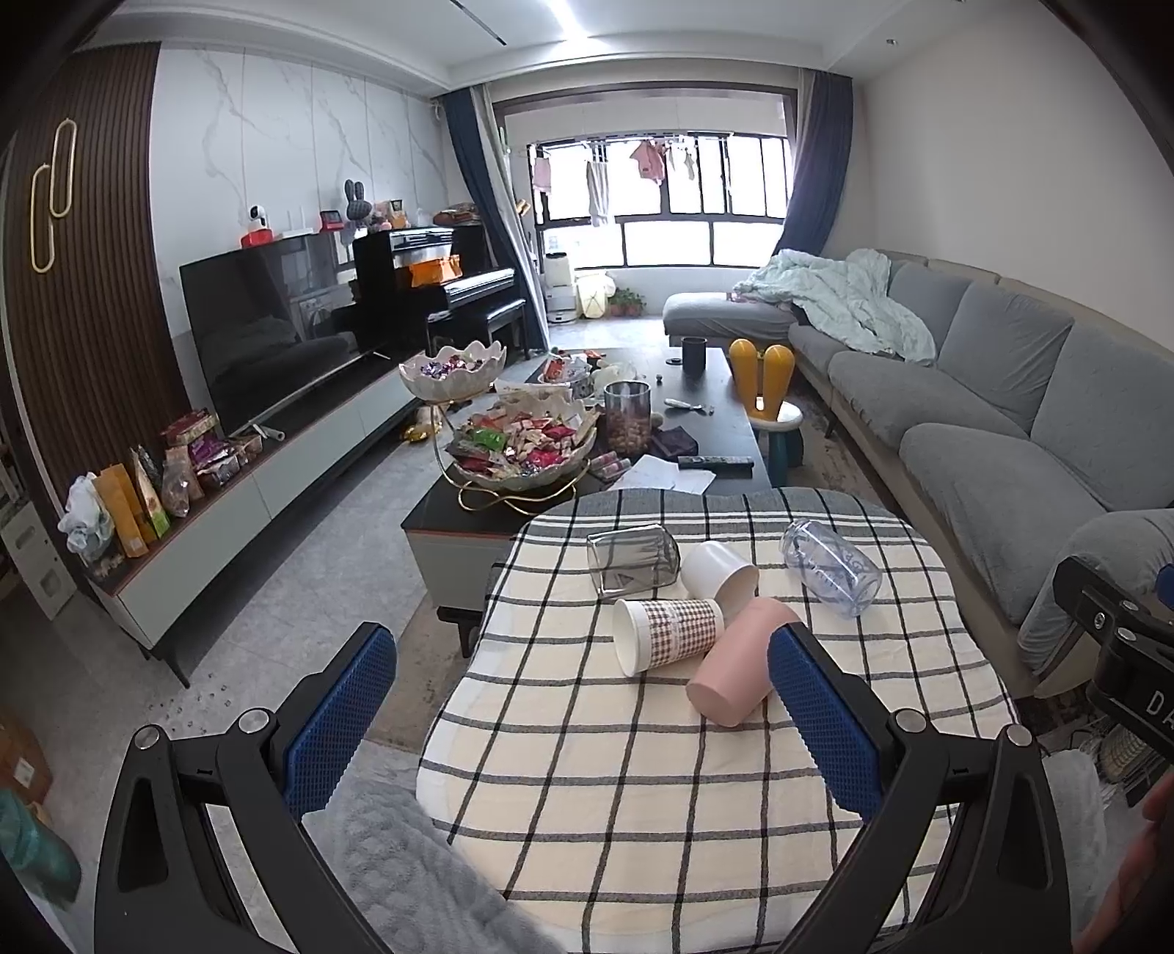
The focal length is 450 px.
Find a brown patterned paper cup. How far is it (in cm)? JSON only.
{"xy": [654, 634], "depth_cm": 37.7}
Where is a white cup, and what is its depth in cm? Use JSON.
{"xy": [715, 571], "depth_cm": 43.4}
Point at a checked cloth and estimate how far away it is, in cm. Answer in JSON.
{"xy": [637, 826], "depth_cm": 27.9}
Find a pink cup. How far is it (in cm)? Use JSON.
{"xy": [731, 680], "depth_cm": 32.9}
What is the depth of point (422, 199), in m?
2.638
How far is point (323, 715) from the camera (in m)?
0.070
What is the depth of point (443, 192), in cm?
291.2
